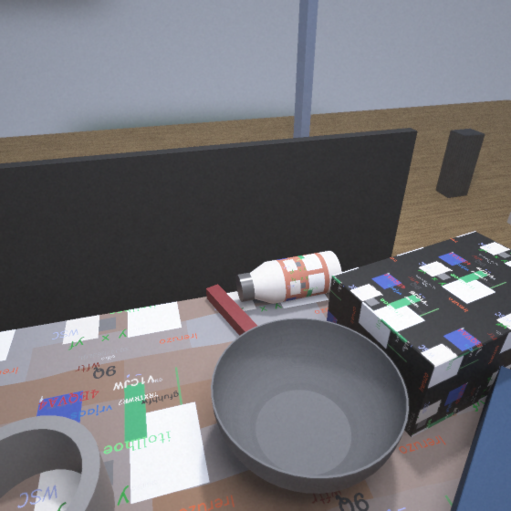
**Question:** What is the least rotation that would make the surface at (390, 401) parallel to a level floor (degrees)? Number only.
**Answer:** 68

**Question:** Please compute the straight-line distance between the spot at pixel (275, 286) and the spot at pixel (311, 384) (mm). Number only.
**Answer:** 114

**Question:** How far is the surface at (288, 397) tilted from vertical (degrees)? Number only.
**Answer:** 90

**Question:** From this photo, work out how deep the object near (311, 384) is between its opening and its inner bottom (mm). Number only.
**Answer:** 53

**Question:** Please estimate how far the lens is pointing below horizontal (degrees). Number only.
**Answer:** 32

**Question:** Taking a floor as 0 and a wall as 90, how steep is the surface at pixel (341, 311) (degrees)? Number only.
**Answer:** 90

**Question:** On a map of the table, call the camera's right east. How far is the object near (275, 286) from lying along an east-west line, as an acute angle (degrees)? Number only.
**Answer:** 17

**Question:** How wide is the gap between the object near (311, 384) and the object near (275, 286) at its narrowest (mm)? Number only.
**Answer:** 82

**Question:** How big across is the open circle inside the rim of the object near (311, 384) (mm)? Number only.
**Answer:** 134

